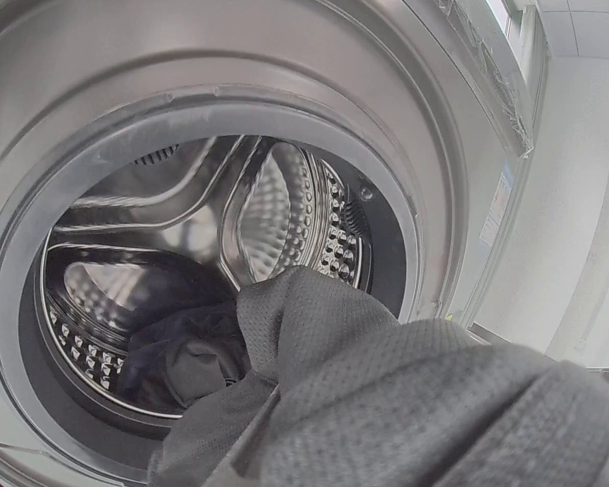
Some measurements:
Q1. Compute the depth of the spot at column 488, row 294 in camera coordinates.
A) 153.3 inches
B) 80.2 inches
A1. B

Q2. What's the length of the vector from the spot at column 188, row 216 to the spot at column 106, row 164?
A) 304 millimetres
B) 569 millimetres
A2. A

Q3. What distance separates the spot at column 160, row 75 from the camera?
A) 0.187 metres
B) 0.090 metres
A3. B

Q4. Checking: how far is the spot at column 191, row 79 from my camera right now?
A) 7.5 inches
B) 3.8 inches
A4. B

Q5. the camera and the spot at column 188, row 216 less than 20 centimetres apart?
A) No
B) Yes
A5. A

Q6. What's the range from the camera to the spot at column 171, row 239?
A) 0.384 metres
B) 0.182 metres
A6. A

